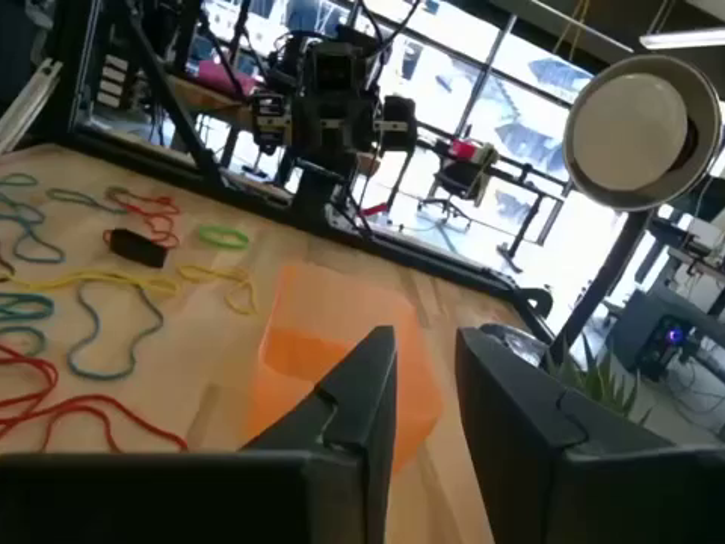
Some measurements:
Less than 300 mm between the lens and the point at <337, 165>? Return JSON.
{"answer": false}
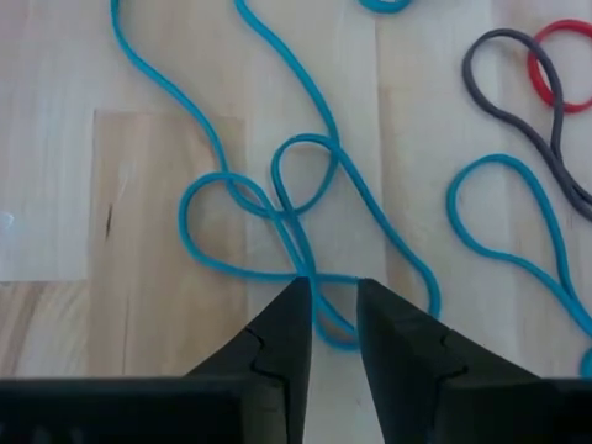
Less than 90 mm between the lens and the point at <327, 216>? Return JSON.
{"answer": false}
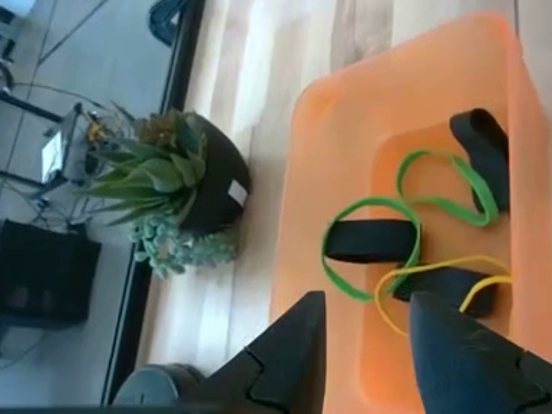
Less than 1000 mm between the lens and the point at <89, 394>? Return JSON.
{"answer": false}
